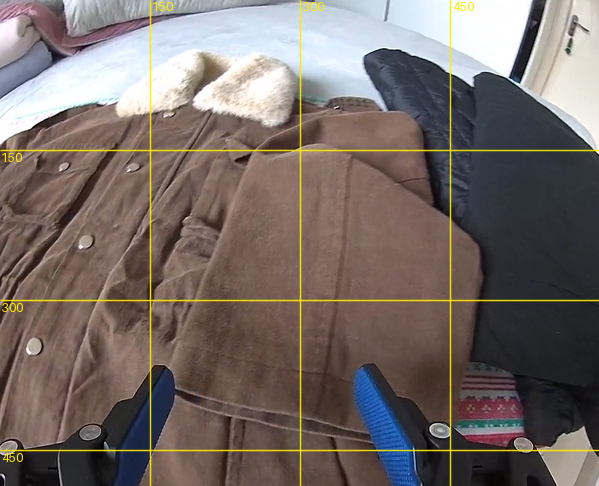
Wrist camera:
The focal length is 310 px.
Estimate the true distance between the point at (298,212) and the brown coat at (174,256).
0.101 m
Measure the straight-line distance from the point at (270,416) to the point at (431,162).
0.301 m
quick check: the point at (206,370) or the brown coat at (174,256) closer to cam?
the point at (206,370)
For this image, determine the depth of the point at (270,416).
0.144 m
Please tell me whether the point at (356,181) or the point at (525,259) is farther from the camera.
the point at (356,181)
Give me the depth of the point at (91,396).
0.151 m
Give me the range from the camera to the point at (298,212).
0.221 m
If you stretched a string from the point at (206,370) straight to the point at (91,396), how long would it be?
0.092 m
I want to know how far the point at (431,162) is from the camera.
0.322 m
